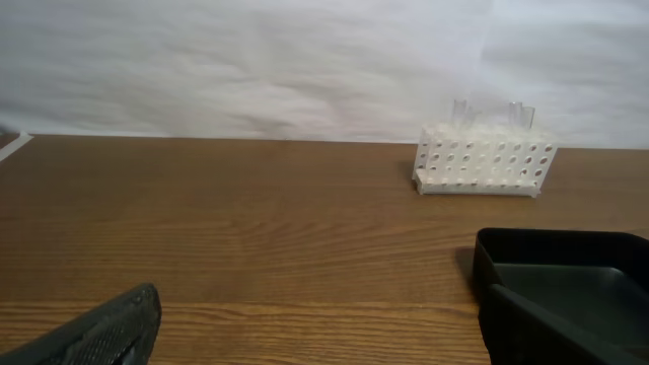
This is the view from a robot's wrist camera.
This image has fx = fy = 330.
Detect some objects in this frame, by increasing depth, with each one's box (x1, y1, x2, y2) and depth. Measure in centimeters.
black plastic bin: [473, 228, 649, 365]; 31.9 cm
white test tube rack: [413, 101, 557, 197]; 45.3 cm

